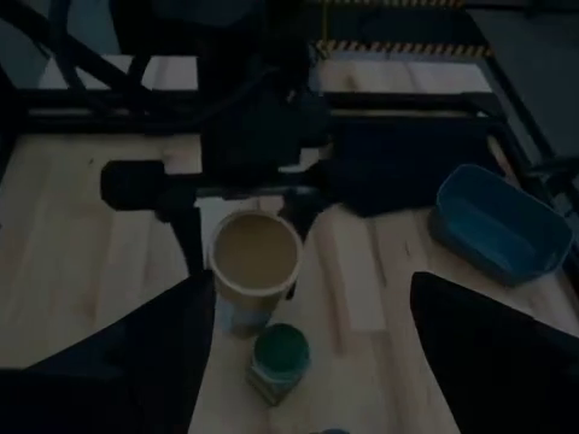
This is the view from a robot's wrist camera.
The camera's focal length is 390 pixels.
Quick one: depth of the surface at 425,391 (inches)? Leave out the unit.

16.2

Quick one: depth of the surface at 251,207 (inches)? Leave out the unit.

20.4

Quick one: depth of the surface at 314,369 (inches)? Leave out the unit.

16.2

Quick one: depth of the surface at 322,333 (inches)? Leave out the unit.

17.1

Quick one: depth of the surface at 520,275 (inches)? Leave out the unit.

17.9

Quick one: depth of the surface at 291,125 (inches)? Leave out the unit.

9.5

